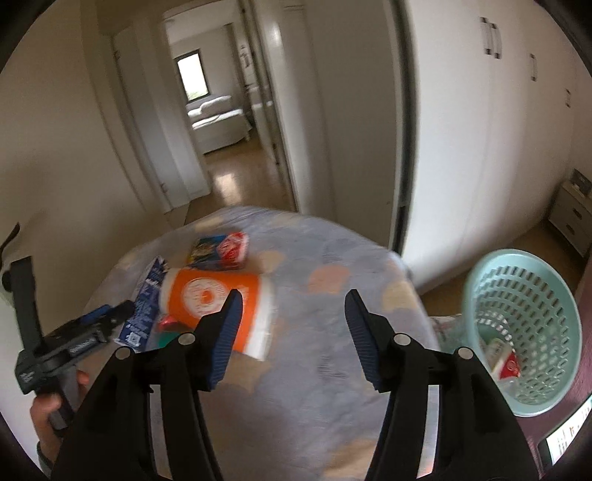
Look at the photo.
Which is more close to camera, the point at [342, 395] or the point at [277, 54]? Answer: the point at [342, 395]
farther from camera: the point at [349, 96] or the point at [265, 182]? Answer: the point at [265, 182]
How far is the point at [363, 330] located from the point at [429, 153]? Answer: 51.8 cm
